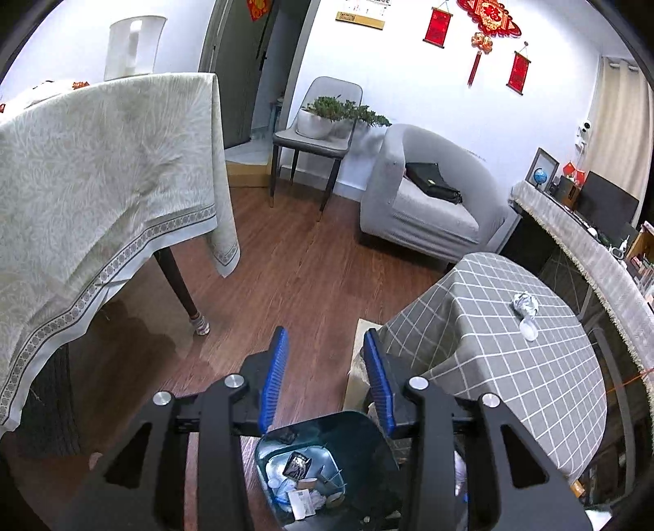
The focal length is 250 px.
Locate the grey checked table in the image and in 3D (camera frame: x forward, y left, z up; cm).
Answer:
[510, 368], at (23.8, -23.8, -12.5)

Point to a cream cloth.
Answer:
(102, 184)

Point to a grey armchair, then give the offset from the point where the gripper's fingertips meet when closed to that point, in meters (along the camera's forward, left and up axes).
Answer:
(425, 204), offset (0.961, -0.475, 0.345)

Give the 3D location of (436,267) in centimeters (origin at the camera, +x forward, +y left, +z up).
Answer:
(135.0, -64.7, 1.6)

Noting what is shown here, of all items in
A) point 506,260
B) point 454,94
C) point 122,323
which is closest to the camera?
point 506,260

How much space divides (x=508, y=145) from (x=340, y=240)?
1410 mm

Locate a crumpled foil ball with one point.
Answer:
(524,302)

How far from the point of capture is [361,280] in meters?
1.12

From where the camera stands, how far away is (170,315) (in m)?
0.74

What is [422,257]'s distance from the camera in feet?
4.59

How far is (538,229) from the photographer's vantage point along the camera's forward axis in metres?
1.25

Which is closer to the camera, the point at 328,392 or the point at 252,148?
the point at 328,392

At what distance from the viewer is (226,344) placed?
72.9cm

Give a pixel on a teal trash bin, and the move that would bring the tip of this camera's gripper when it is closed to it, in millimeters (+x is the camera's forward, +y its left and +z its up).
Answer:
[368,440], offset (267, -84, -293)

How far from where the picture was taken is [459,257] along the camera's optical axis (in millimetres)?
1202

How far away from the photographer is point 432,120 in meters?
1.33

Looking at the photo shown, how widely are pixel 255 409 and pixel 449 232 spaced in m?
1.26

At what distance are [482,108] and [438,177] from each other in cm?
65.6

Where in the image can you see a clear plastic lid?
(529, 332)

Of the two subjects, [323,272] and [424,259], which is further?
[424,259]

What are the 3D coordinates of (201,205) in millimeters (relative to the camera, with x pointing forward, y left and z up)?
(386, 212, 112)

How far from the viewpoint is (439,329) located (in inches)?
13.31

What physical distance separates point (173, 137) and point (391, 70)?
61.11 inches
